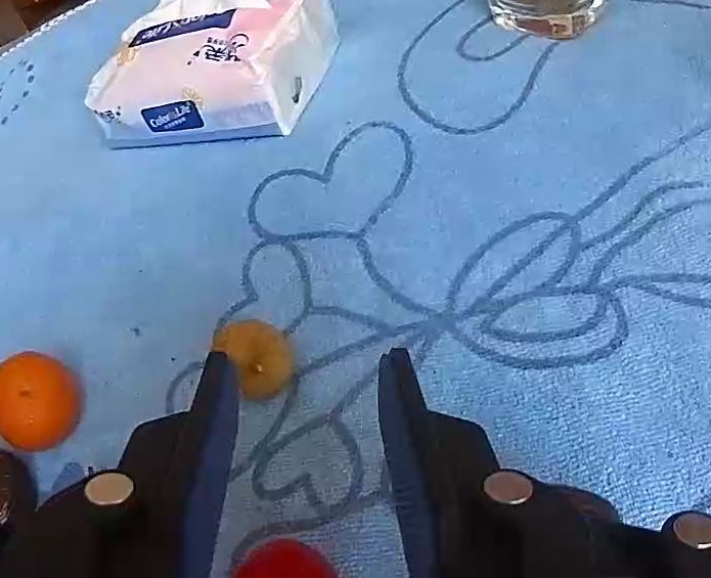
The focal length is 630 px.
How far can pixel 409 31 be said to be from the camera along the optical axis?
0.327 meters

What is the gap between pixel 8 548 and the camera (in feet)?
0.212

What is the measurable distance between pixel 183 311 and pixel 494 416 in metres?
0.134

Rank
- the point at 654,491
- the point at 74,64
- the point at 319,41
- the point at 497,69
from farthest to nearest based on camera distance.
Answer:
the point at 74,64 > the point at 319,41 > the point at 497,69 > the point at 654,491

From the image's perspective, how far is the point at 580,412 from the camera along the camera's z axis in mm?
174

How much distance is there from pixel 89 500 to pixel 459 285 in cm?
16.3

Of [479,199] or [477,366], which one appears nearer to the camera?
[477,366]

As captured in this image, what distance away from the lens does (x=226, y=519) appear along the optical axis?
0.624 ft

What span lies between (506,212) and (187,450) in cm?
17.1

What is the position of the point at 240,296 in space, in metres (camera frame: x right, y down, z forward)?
(-0.045, 0.003, 0.248)

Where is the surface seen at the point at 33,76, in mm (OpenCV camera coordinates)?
(-271, -174, 458)

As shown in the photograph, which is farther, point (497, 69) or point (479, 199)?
point (497, 69)

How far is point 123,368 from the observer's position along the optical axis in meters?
0.243

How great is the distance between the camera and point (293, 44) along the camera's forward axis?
296 millimetres

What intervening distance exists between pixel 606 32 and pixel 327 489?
0.242 metres

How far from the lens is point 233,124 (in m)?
0.302

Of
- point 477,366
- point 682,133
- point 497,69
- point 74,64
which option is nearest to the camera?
point 477,366

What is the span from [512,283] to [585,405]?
0.053 m

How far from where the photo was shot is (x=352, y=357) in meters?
0.214

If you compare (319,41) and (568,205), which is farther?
(319,41)

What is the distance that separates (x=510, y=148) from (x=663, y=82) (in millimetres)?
77

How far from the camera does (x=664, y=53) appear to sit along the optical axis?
250mm

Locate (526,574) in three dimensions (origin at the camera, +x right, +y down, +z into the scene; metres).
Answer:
(0.020, 0.033, 0.065)
